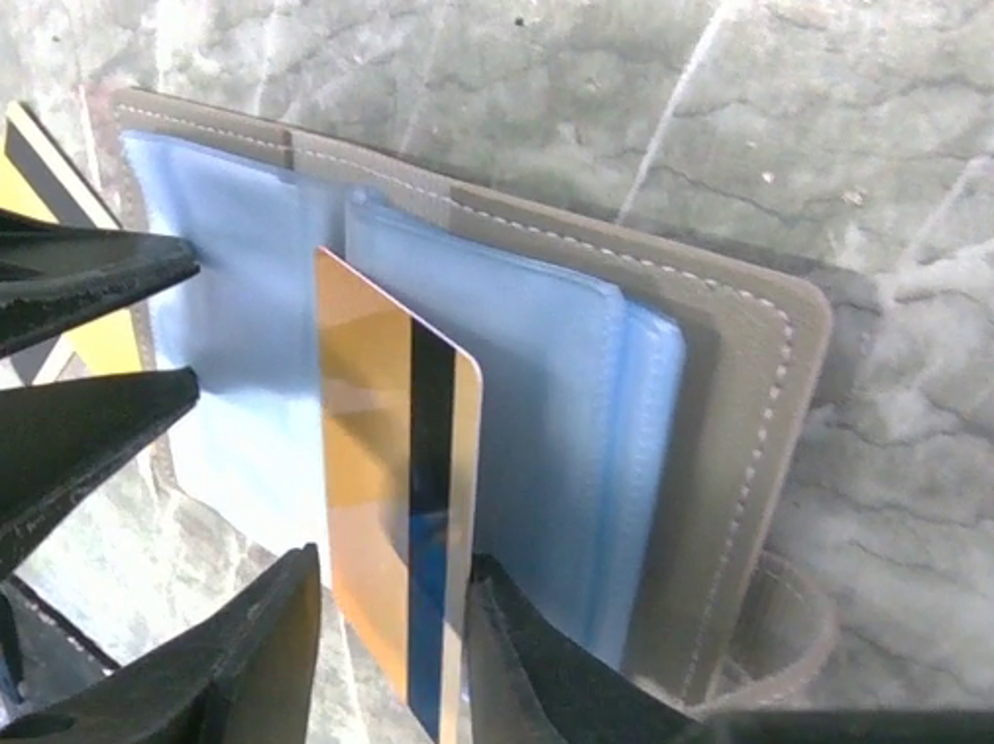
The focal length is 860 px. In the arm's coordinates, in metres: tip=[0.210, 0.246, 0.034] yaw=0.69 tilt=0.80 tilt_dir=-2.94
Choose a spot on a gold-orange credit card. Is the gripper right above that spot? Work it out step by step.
Gold-orange credit card: at (397, 375)
Spot straight below the gripper: (413, 553)
Gap right in the picture ≈ -0.005 m
Gap up in the picture ≈ 0.033 m
Picture right, in the arm's axes = (cos(yaw), sin(yaw)) = (cos(0.69), sin(0.69)) = (0.771, 0.637)
Picture up, in the arm's axes = (-sin(yaw), cos(yaw)) = (-0.637, 0.771)
Move = gap right × picture right + gap up × picture up = -0.005 × (0.771, 0.637) + 0.033 × (-0.637, 0.771) = (-0.025, 0.022) m
Target = tip + move = (0.210, 0.246) + (-0.025, 0.022) = (0.185, 0.268) m
Length of the move = √((-0.025)² + 0.022²) = 0.033 m
Lined up (within 0.02 m)? 0.033 ≥ 0.02, so no
